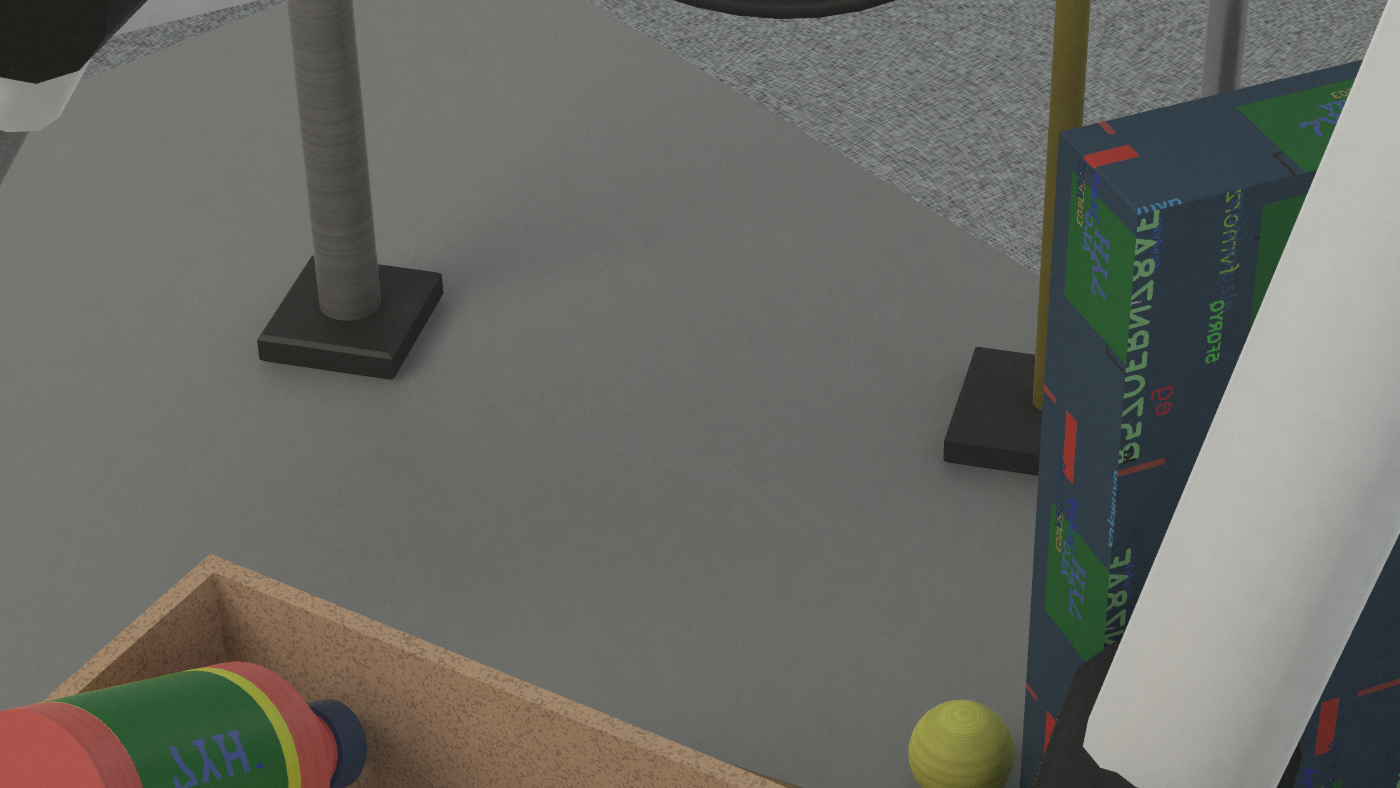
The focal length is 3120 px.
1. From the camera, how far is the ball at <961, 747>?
1.16 m
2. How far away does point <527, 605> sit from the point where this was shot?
1.28 m
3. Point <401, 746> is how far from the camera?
1.03 m
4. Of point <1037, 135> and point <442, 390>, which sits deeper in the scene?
Point <1037, 135>
